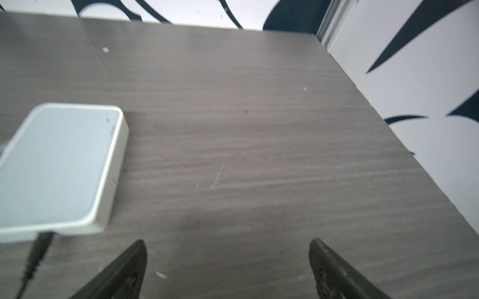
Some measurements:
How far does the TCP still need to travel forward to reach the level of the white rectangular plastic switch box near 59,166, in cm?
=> Something like 4.8 cm.
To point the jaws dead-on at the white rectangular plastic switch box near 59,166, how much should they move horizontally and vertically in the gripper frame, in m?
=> Move 0.127 m left and 0.022 m up.
